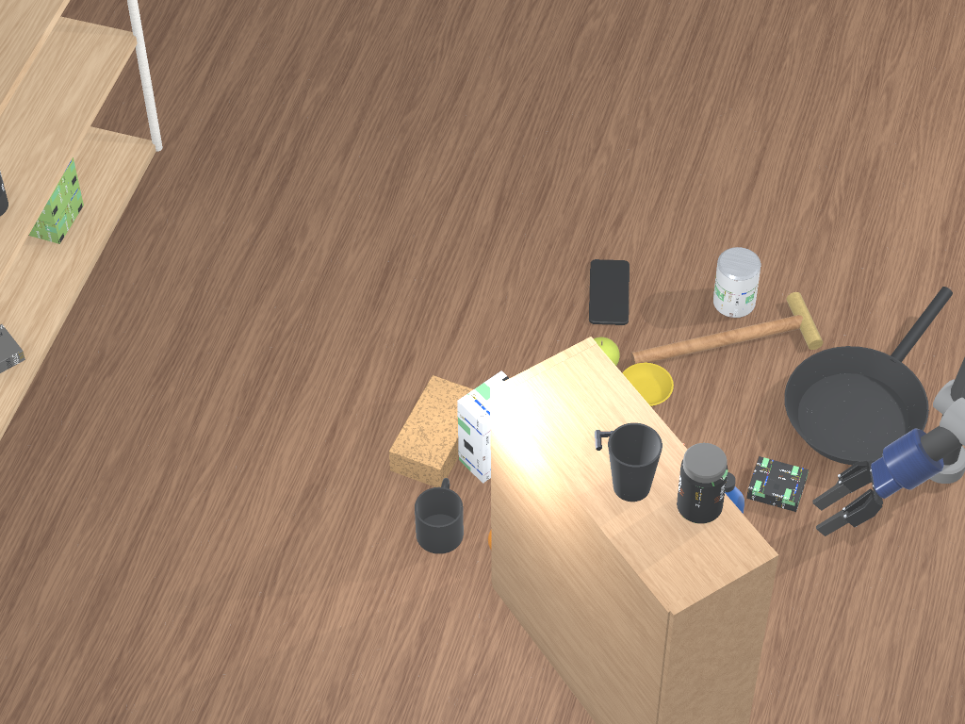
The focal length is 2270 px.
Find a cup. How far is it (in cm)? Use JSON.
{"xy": [633, 460], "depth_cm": 311.6}
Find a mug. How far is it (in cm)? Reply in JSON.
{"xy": [439, 519], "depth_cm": 370.1}
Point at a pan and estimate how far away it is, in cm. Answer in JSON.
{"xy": [859, 396], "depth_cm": 384.9}
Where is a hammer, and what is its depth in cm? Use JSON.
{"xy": [740, 335], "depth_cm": 390.7}
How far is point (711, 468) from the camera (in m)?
3.00
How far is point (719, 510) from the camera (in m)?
3.07
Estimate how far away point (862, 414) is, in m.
3.83
